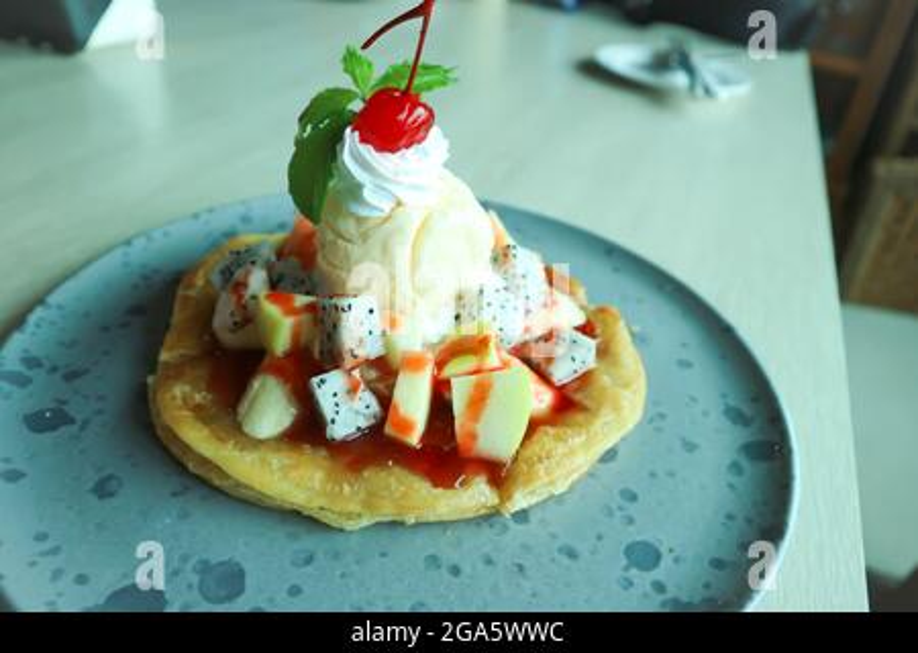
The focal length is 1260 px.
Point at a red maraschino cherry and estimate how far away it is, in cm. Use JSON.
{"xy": [394, 121], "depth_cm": 39.8}
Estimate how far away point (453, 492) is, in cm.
38.6
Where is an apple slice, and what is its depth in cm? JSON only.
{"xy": [492, 413], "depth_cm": 39.4}
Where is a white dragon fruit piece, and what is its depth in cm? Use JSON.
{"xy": [239, 309], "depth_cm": 42.3}
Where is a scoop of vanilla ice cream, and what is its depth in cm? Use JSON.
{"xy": [409, 254], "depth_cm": 41.5}
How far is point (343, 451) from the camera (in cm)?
39.8
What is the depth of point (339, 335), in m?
0.40
